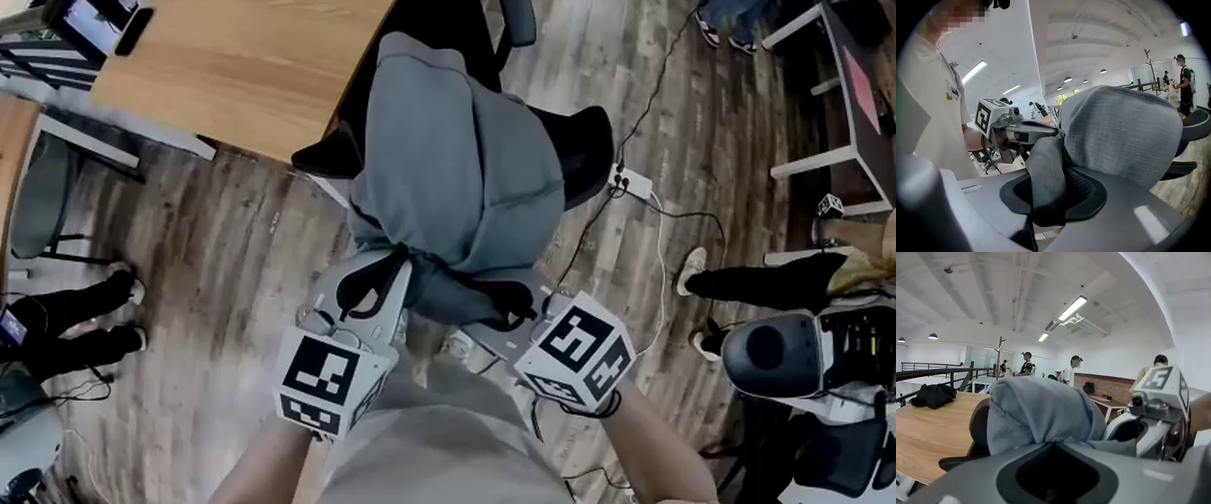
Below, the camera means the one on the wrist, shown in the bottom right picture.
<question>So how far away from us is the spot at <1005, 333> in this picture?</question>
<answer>5.55 meters.</answer>
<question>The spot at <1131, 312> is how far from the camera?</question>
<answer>2.19 meters.</answer>
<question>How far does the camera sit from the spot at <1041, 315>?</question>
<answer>4.02 meters.</answer>
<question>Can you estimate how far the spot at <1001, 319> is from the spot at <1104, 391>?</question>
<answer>6.02 meters.</answer>
